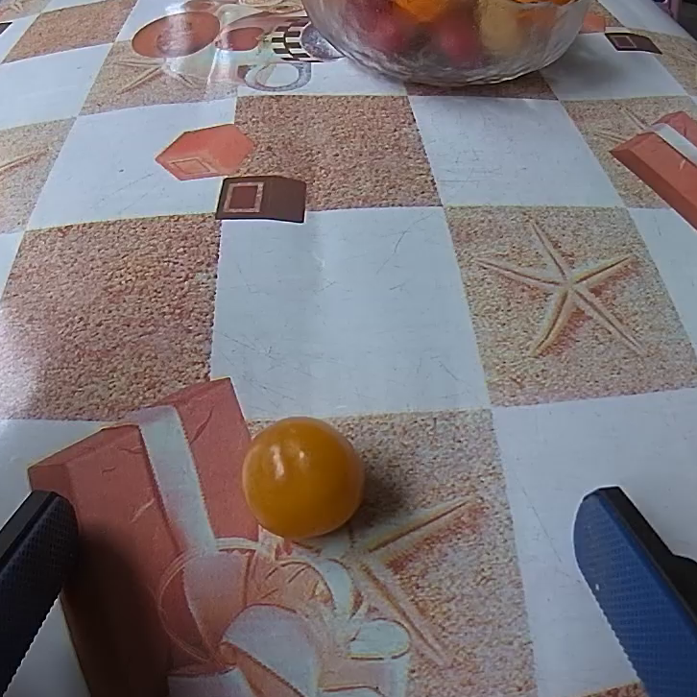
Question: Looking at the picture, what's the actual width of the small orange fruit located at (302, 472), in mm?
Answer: Approximately 22 mm.

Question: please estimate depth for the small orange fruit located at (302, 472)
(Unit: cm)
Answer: Approximately 10.0 cm.

